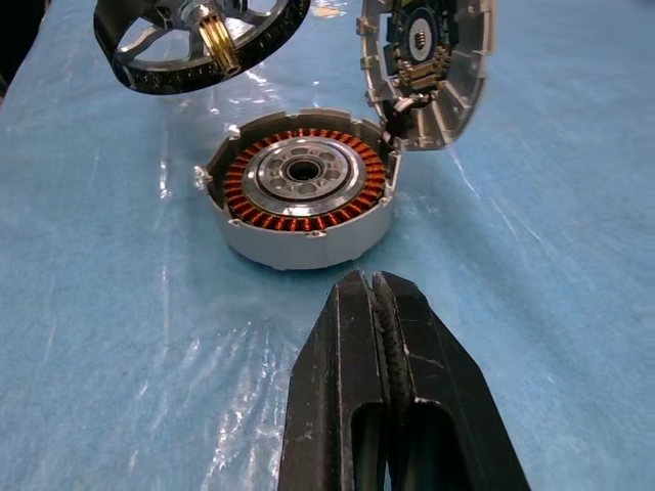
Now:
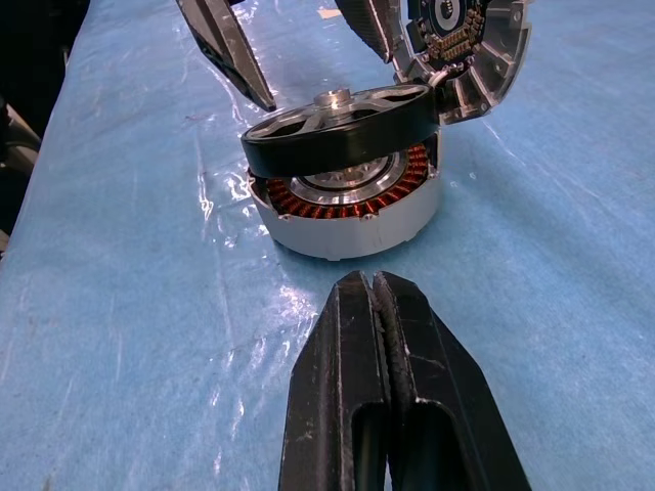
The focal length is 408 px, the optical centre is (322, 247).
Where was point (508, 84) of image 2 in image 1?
[462, 125]
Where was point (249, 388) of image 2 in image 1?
[176, 387]
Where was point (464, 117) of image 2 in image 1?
[421, 147]
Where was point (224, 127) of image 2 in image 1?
[196, 115]
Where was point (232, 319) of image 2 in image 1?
[171, 316]
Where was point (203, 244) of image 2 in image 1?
[154, 235]
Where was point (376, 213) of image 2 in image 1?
[324, 230]
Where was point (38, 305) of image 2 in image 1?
out of view
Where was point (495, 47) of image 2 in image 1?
[456, 88]
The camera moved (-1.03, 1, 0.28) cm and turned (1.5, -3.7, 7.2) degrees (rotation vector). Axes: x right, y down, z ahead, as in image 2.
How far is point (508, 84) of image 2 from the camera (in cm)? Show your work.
Match in image 1: (462, 125)
Lens distortion: small
With the camera's turn undone = (462, 125) rotated by (-1.5, 3.7, -7.2) degrees = (475, 115)
Parallax in x = 475 − 508 = -33 px
Pixels from centre = 475 − 322 = 153 px
Depth = (focal length × move right − pixels from centre × move ahead) ÷ parallax = (408 × (-1.03) − 153 × 0.28) ÷ (-33) = (-420.24 − 42.84) ÷ (-33) = -463.08 ÷ (-33) = 14.0 cm
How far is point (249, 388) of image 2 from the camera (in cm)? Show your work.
Match in image 1: (176, 387)
Lens distortion: small
With the camera's turn undone = (176, 387) rotated by (-1.5, 3.7, -7.2) degrees = (223, 412)
Parallax in x = 223 − 249 = -26 px
Pixels from centre = 223 − 322 = -99 px
Depth = (focal length × move right − pixels from centre × move ahead) ÷ parallax = (408 × (-1.03) − (-99) × 0.28) ÷ (-26) = (-420.24 − (-27.72)) ÷ (-26) = -392.52 ÷ (-26) = 15.1 cm
